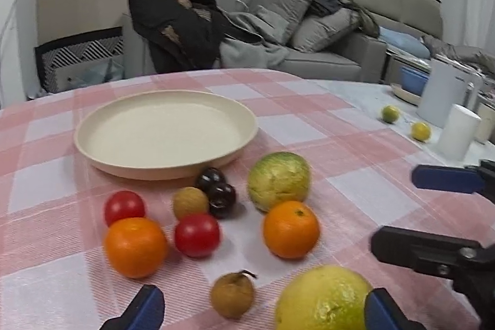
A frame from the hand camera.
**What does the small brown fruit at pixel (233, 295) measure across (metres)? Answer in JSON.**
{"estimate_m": 0.026}

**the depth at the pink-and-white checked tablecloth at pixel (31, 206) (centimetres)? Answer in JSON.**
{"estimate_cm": 20.1}

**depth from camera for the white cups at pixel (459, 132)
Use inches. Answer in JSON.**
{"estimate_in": 22.6}

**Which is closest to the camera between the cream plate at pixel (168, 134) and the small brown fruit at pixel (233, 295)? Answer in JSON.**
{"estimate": "small brown fruit"}

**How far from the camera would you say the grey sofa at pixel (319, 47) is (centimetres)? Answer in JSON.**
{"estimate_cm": 140.2}

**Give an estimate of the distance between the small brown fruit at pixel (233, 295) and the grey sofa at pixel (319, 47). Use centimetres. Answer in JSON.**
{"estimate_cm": 158.2}

